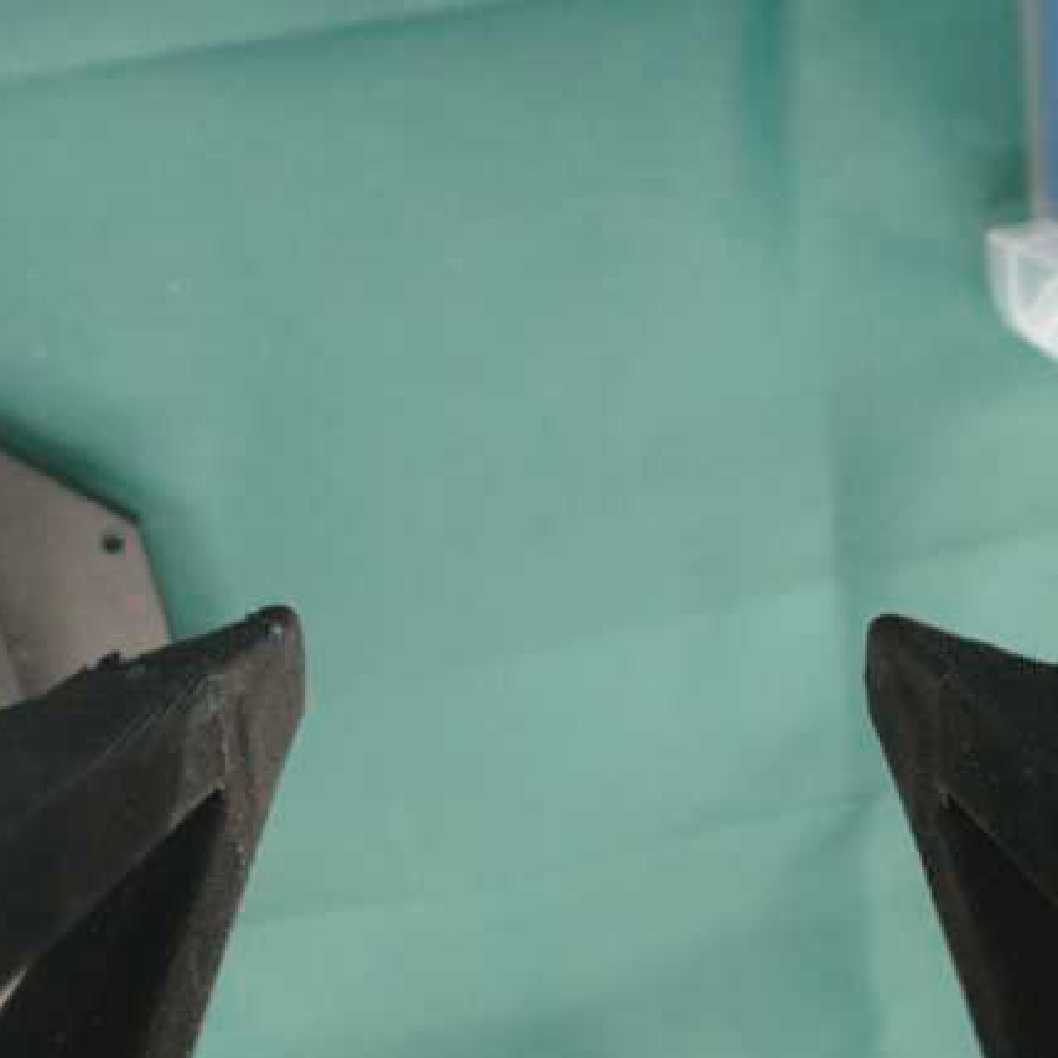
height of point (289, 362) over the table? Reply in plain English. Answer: Its height is 0.0 cm.
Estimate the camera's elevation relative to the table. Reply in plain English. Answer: The camera is at 39.7 cm.
